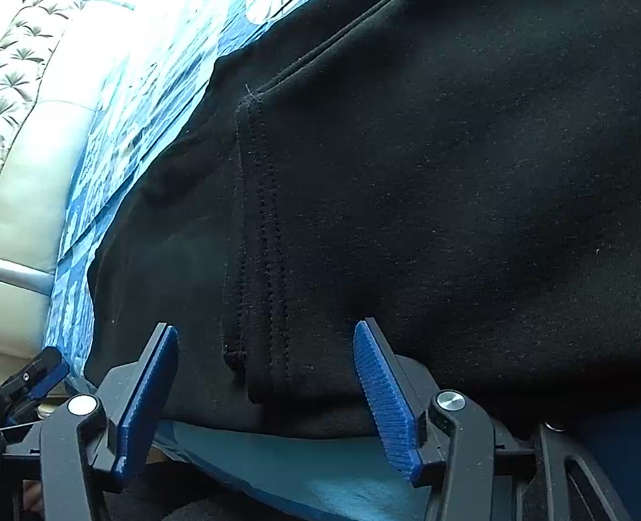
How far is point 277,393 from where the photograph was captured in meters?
0.126

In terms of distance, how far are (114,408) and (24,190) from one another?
3.981 feet

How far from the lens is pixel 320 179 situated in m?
0.137

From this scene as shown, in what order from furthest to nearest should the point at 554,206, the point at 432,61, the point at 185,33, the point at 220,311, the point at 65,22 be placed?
the point at 65,22 > the point at 185,33 > the point at 220,311 > the point at 432,61 > the point at 554,206

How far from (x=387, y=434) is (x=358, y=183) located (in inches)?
3.13

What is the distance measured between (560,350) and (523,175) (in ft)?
0.143

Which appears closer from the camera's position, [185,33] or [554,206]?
[554,206]

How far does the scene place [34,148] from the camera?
0.934 metres

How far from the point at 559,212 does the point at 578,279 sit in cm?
1.7

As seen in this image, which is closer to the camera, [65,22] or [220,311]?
[220,311]

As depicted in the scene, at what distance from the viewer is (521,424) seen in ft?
0.265

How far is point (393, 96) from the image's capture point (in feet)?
0.390

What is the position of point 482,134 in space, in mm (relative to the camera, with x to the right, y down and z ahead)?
(46, -34, 95)

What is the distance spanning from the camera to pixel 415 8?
0.365ft

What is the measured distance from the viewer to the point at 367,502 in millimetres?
111

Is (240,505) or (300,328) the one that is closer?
(300,328)

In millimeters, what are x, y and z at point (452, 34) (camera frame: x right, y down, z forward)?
(46, -72, 103)

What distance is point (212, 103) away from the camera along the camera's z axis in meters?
0.235

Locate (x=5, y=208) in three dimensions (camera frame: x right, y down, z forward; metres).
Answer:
(-0.950, -0.144, 0.847)

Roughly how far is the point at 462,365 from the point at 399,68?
9.7 centimetres

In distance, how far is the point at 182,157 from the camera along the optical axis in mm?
243

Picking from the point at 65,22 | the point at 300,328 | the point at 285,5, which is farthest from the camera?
the point at 65,22

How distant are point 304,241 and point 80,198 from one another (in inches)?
38.67
